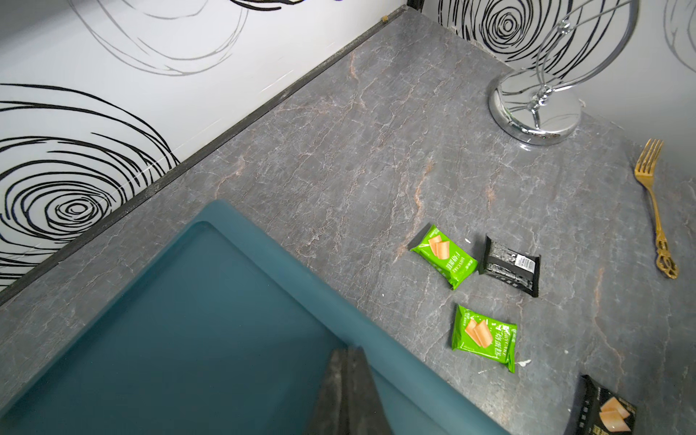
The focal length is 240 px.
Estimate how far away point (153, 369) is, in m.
0.099
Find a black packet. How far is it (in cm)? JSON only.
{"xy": [504, 263], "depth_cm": 32.0}
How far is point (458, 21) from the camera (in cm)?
55.3
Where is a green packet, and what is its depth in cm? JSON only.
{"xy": [491, 345], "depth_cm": 28.9}
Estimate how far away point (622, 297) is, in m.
0.322
